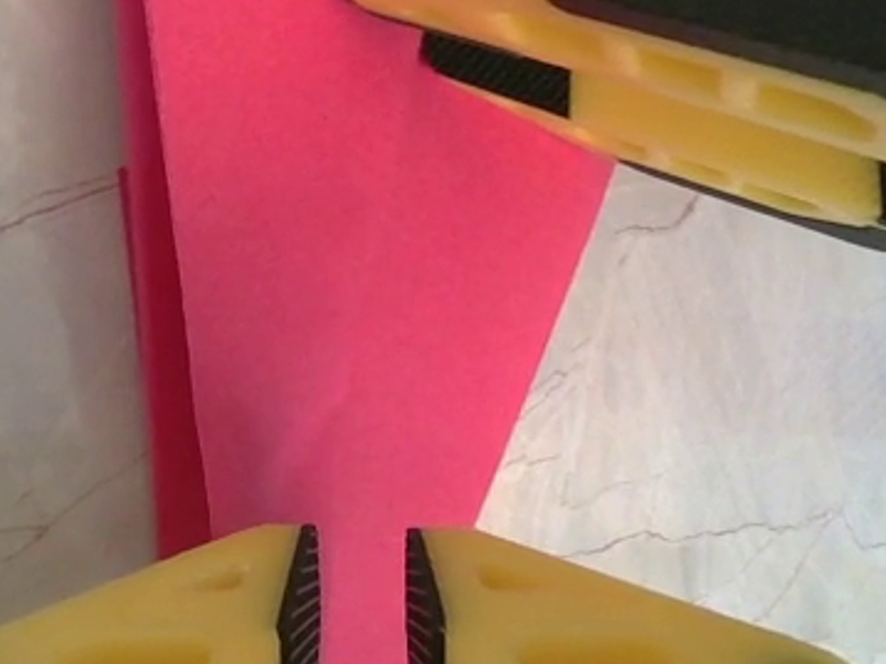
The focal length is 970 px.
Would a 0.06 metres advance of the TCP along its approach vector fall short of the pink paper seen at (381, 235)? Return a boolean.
false
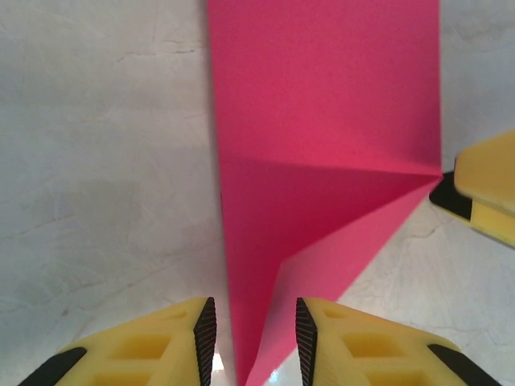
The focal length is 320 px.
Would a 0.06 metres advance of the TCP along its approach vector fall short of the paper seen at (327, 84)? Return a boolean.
true
